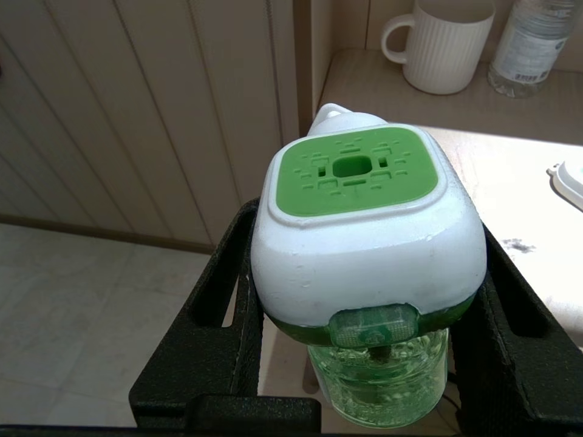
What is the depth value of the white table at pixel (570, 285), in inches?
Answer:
13 inches.
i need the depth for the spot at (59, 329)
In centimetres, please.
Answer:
117 centimetres.
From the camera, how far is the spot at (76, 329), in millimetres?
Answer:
1167 millimetres.
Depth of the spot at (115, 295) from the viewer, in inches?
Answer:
48 inches.
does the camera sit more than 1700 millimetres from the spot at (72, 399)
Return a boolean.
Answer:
False
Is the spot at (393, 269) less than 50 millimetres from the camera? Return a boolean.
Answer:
False
